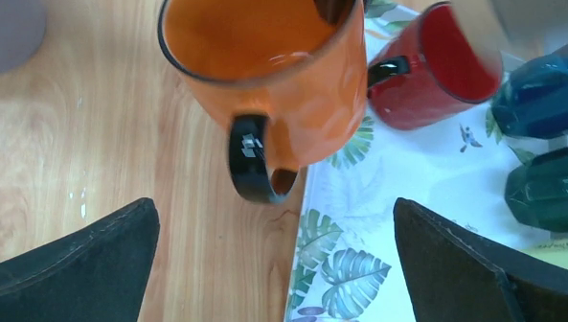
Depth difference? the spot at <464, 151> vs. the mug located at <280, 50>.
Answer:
19.9 cm
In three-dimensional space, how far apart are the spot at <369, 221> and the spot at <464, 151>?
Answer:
13.8 cm
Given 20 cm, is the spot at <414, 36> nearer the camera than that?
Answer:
no
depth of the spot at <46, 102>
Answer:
29.3 cm
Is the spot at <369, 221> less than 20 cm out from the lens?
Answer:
no
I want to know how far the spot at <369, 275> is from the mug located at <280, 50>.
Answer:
21.7 cm
